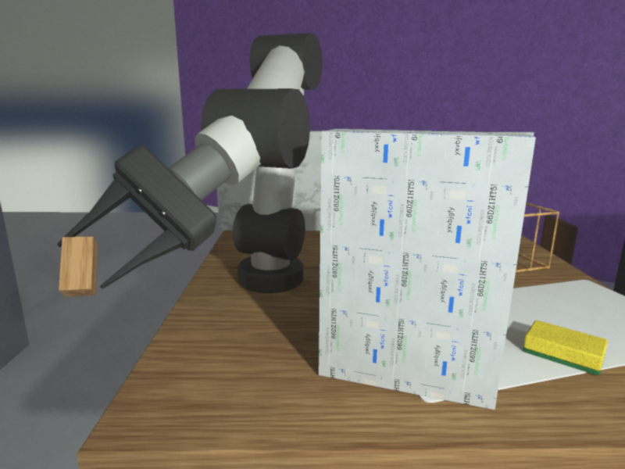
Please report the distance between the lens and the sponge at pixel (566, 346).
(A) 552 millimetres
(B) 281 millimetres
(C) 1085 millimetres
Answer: A
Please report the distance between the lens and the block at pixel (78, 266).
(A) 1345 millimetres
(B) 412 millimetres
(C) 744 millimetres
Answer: B
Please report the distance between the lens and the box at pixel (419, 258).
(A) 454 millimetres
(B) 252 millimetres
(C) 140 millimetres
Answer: A
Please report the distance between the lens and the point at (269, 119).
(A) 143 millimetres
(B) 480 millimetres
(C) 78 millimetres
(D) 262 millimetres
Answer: B
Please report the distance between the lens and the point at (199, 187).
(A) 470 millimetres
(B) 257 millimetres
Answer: A
